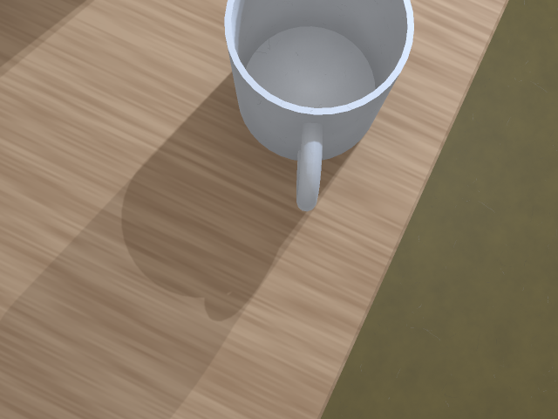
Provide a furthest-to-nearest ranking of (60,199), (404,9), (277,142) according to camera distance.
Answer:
(60,199) → (277,142) → (404,9)

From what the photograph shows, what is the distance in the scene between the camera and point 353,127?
307 millimetres

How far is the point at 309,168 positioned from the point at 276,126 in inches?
1.42

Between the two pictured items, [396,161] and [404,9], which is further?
[396,161]

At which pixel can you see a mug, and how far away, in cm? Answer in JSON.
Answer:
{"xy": [315, 74], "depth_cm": 36.6}

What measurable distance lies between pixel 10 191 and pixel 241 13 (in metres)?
0.174

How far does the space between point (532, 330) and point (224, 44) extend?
109.6cm

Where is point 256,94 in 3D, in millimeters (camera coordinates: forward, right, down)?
(275, -10, -52)

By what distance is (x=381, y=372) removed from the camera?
1.239m

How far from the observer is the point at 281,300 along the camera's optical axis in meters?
0.350

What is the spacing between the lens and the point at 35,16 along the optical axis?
37.4 centimetres

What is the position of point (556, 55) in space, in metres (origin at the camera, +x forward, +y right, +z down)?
(1.337, 0.608, -0.337)

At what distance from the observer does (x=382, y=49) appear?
13.08 inches

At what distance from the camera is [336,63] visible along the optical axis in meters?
0.367

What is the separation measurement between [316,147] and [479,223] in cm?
108.4

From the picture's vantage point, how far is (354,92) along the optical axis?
1.195 ft

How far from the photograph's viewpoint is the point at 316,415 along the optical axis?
342mm
